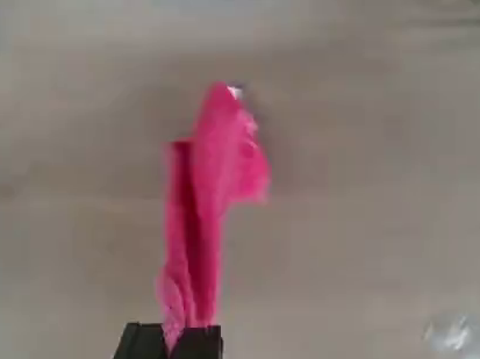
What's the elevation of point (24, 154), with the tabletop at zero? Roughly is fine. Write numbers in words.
Zero centimetres
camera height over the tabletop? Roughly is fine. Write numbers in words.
Forty-four centimetres
